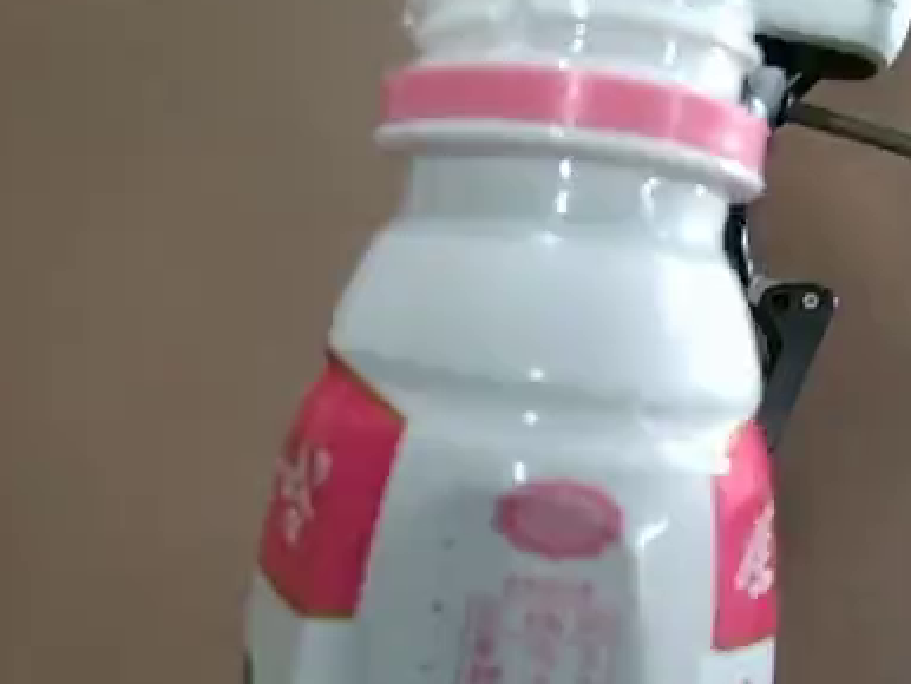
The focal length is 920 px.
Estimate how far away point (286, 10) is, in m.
0.479
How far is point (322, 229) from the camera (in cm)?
39.6
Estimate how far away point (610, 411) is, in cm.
8.6
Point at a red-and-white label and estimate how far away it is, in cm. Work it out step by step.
Position in the image: (343, 439)
Endpoints: (297, 612), (358, 379)
Apparent size = √((358 − 297)² + (612 − 379)²) = 241 px
Real size ≈ 2.3 cm
Distance from the camera = focal length × real size ÷ apparent size = 920 × 2.3 ÷ 241 = 8.8 cm
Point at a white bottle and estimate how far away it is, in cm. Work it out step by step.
Position in the image: (510, 612)
Endpoints: (278, 472), (770, 511)
Apparent size = √((770 − 278)² + (511 − 472)²) = 494 px
Real size ≈ 5.0 cm
Distance from the camera = focal length × real size ÷ apparent size = 920 × 5.0 ÷ 494 = 9.3 cm
